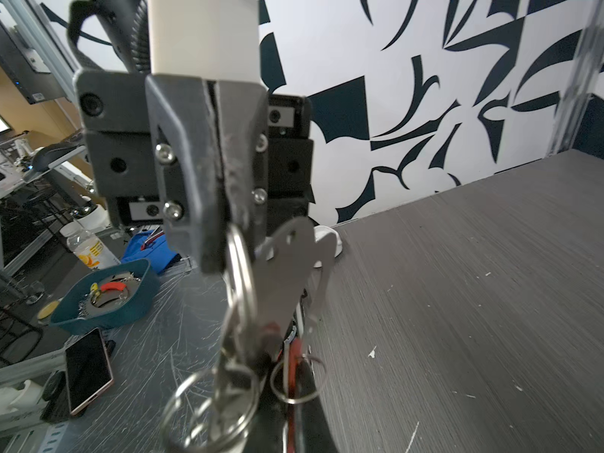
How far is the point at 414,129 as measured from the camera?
63.6cm

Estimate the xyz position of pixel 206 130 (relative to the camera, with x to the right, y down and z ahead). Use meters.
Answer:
(-0.029, -0.027, 0.074)

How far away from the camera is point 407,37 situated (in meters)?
0.527

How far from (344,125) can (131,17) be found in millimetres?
513

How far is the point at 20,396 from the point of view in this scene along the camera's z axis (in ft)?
1.608

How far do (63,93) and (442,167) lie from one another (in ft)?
3.094

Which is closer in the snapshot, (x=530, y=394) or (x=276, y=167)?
(x=276, y=167)

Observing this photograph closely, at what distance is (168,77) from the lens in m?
0.089

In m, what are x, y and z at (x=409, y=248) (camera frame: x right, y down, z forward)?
(0.223, 0.045, 0.548)

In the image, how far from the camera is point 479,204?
59.3cm

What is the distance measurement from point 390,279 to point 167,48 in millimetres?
490

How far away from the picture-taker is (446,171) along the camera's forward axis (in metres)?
0.711

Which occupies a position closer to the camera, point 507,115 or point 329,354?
point 329,354

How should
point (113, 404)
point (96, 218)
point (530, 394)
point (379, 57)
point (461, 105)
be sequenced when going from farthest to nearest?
point (96, 218), point (461, 105), point (379, 57), point (113, 404), point (530, 394)

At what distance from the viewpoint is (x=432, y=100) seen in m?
0.604

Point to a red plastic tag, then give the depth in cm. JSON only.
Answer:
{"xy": [293, 353], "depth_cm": 9.2}

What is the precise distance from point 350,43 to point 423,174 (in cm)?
36.6

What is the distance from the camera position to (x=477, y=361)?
1.206 feet
